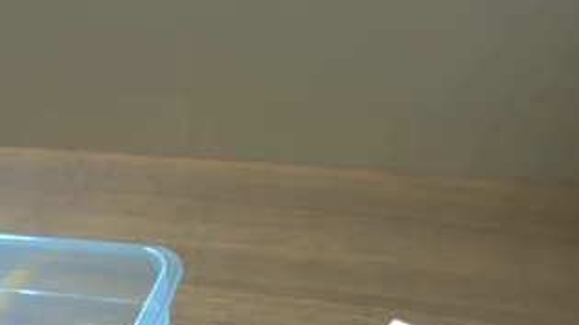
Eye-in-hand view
1. how far apart the spot at pixel (241,76) and the spot at pixel (309,120)
Use centimetres.
Approx. 8.3cm.
2. What's the range from the camera to the spot at pixel (568,274) (centimetres)?
Approx. 45.7cm.
3. Is the spot at pixel (241,76) less than 100cm away from where the picture was taken? Reply YES or NO.
YES.
4. At what distance from the camera does the spot at pixel (309,120) appear (centimetres)?
Approx. 62.4cm.
5. Estimate the distance from the camera to the spot at pixel (363,26). Use centimetres.
Approx. 57.8cm.
